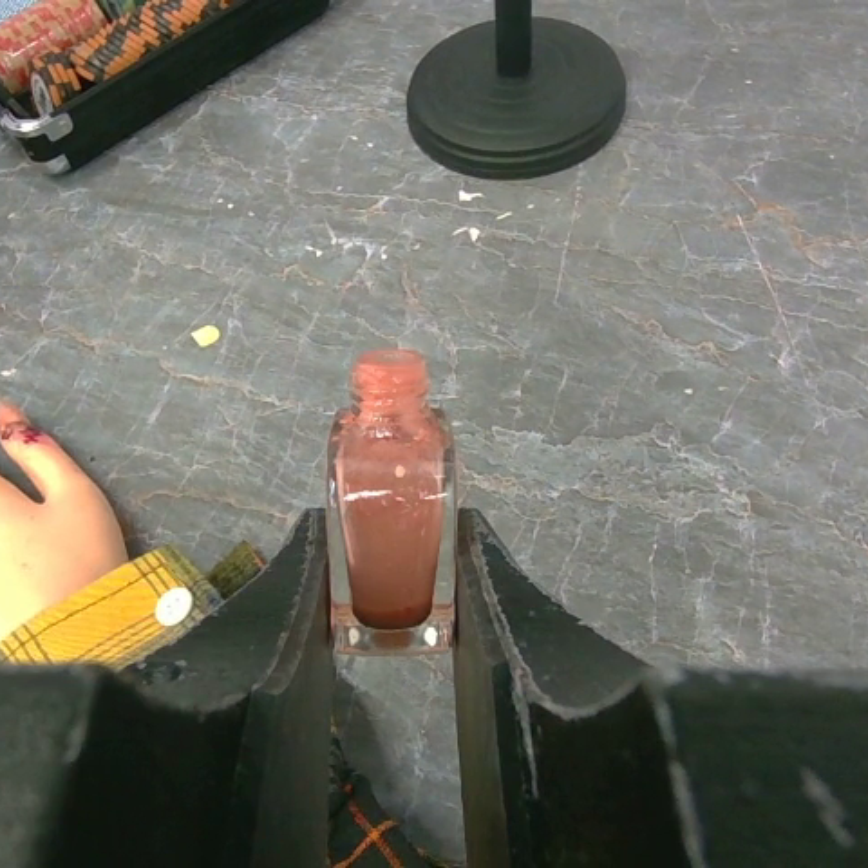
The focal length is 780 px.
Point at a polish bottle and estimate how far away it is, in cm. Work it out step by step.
Pixel: (391, 465)
Endpoints: (392, 349), (392, 653)
Span in the image = 653 - 349 = 304 px
Physical span ≈ 4.8 cm
Depth = focal length * physical span / span in the image = 780 * 4.8 / 304 = 12.3 cm
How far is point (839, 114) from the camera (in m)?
0.369
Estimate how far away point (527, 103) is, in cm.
37.5
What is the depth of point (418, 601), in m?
0.121
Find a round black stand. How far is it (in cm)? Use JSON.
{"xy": [519, 91], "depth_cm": 37.9}
